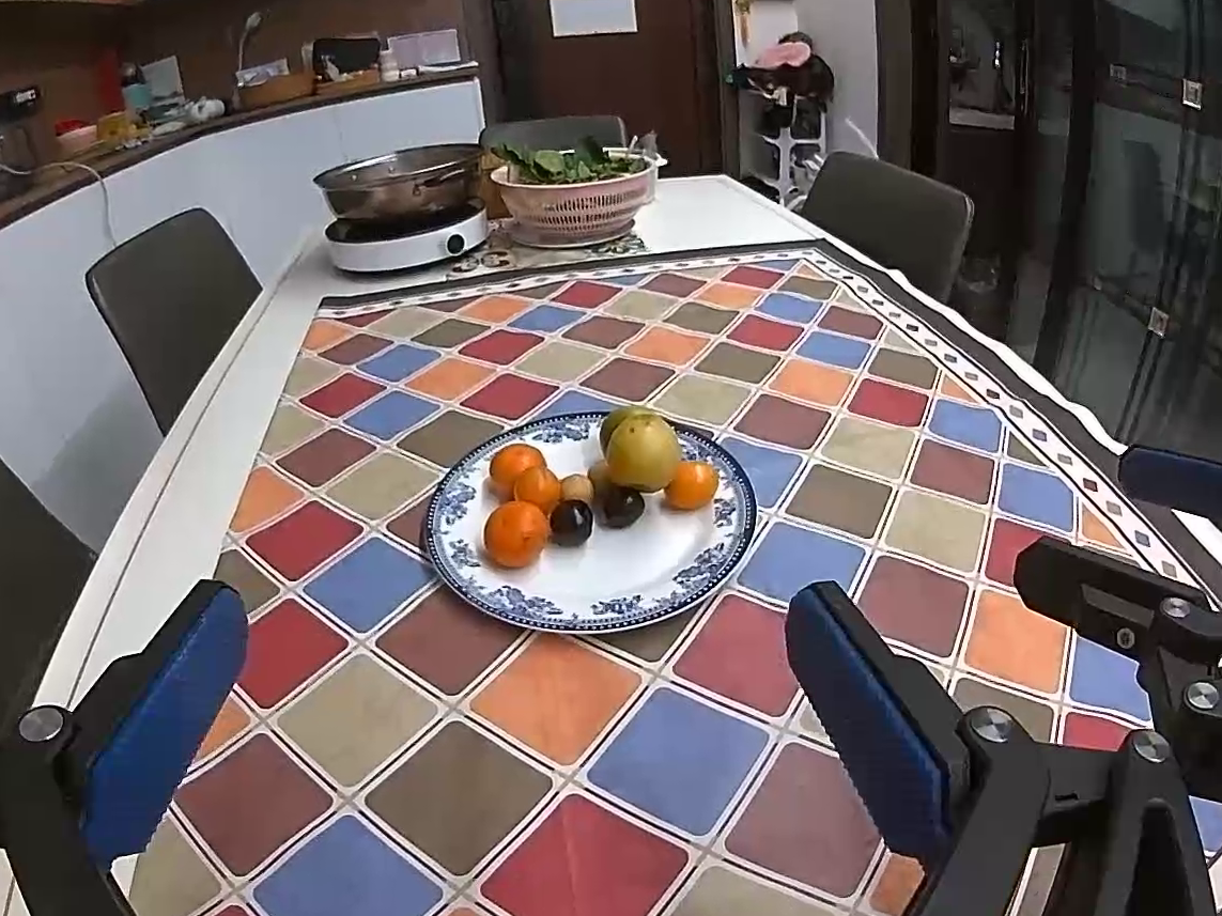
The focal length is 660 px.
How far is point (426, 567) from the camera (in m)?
0.42
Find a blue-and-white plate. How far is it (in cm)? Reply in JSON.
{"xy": [628, 578], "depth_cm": 38.5}
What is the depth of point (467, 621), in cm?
37.3
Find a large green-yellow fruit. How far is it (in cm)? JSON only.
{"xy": [645, 458], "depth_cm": 40.3}
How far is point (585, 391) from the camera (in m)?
0.59
